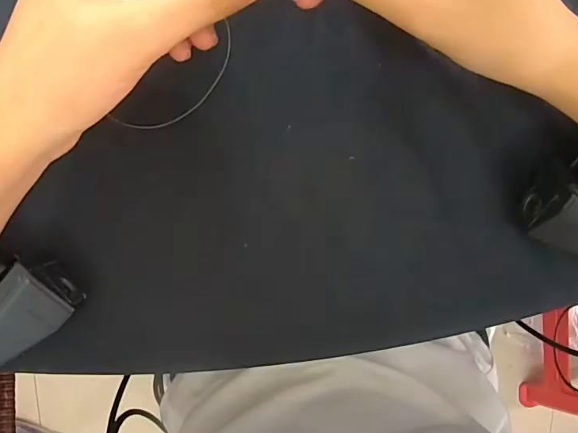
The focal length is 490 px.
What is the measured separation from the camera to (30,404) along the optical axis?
0.925 metres

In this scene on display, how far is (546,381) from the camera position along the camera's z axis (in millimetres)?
902

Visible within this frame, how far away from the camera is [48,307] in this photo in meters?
0.166

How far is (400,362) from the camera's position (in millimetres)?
358

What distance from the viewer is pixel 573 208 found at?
17.1 centimetres

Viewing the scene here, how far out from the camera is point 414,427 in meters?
0.316

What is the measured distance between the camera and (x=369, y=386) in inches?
13.53

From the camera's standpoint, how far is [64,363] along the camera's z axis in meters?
0.195

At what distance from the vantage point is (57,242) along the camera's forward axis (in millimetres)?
196
